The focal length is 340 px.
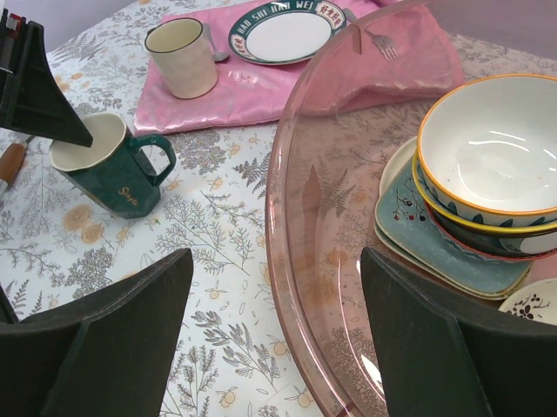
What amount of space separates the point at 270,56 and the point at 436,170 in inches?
16.30

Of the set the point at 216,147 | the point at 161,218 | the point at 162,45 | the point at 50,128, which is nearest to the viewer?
the point at 50,128

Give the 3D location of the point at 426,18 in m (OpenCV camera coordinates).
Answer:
(0.139, -0.184, 0.320)

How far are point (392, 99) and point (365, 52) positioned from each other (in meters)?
0.15

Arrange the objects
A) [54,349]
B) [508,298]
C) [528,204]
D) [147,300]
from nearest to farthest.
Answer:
1. [54,349]
2. [147,300]
3. [528,204]
4. [508,298]

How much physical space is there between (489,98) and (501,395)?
0.799 feet

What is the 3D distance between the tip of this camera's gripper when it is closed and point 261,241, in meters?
0.23

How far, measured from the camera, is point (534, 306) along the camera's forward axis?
0.901ft

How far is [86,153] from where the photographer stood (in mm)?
363

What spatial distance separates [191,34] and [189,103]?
4.20 inches

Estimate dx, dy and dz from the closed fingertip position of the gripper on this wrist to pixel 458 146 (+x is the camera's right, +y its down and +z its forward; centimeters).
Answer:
(12.7, -6.6, 8.9)

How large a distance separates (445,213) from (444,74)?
0.29 metres

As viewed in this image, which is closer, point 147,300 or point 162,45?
point 147,300

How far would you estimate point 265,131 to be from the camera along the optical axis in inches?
18.75

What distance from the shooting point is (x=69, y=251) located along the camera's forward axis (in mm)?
417

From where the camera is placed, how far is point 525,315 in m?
0.27

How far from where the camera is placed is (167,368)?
117mm

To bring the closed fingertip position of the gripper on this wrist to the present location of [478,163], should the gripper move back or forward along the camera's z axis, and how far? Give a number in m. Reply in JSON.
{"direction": "forward", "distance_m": 0.080}

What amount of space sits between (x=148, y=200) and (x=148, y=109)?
0.18 m

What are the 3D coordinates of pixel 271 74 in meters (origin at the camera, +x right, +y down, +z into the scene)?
(-0.012, -0.213, 0.525)

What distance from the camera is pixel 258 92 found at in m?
0.51

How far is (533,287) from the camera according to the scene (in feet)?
0.90

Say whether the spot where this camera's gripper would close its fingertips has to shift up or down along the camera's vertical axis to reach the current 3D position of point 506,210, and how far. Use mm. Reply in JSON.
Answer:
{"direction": "up", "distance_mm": 20}

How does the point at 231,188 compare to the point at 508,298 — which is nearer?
the point at 508,298

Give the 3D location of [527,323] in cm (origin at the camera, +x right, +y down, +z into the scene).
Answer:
(5.1, 2.3, 6.9)

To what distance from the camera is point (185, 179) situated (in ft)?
1.48

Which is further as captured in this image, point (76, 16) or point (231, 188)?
point (76, 16)
